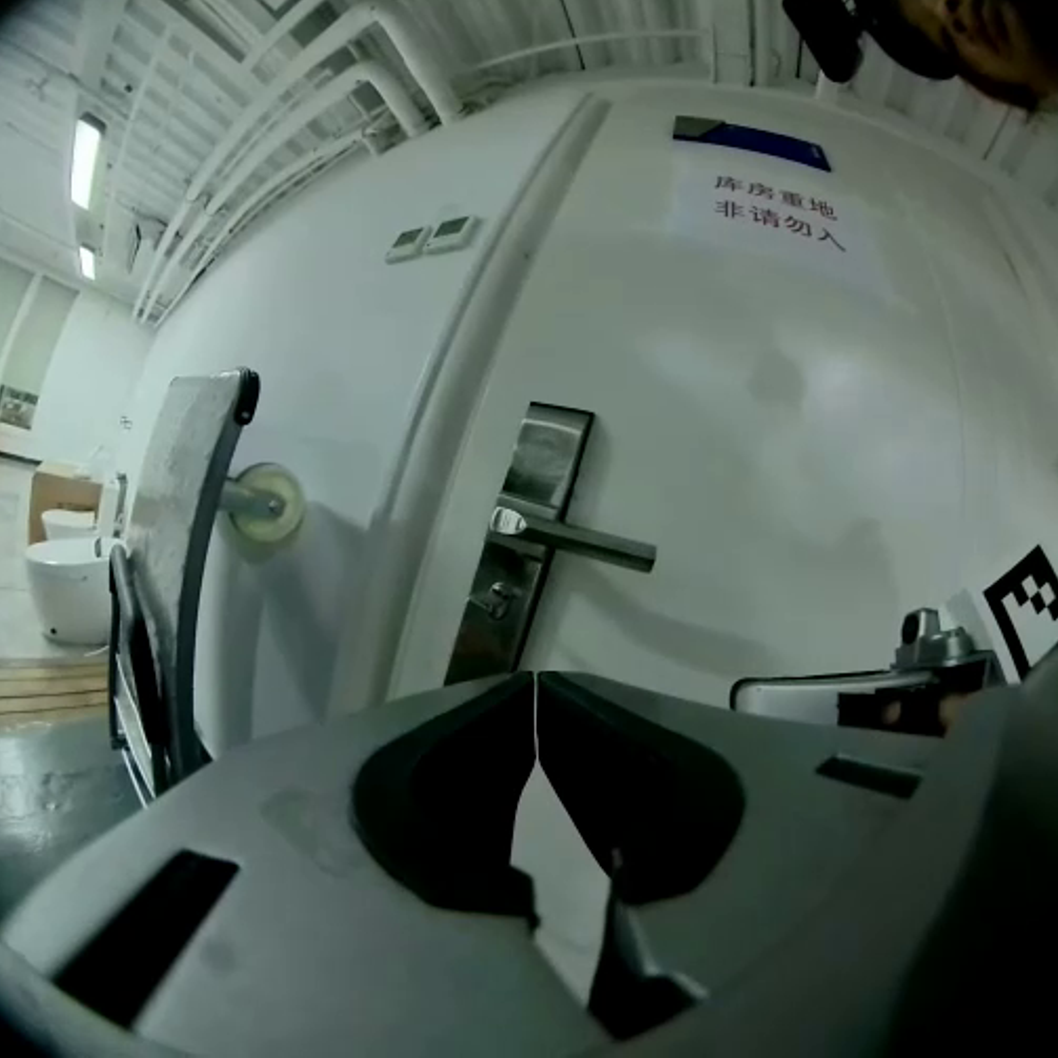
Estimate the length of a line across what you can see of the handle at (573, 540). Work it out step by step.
Actual span ≈ 12.9 cm
Edges: (490, 519), (656, 561)
Span in pixels = √((656 − 490)² + (561 − 519)²) = 171 px
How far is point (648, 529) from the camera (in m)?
0.275
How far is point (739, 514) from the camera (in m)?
0.251
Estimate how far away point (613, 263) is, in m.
0.316
